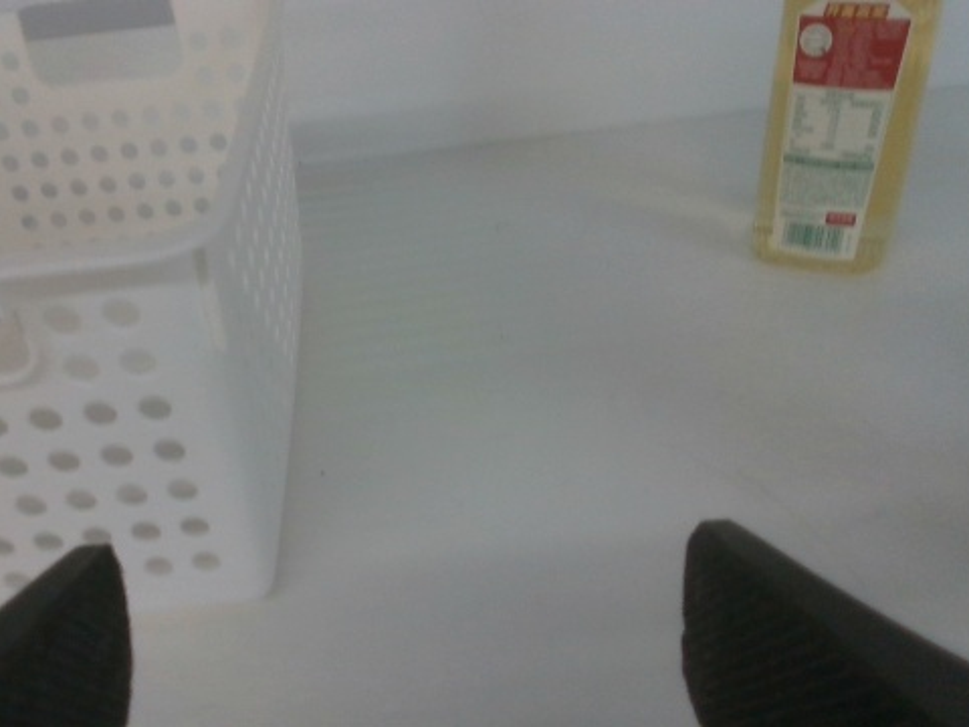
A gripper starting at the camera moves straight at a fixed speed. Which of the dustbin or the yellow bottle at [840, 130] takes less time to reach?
the dustbin
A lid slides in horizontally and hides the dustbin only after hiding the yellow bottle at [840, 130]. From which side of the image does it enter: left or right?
right
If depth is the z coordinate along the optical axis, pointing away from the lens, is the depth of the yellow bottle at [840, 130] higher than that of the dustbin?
yes
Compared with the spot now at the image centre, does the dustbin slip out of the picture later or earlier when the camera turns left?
later
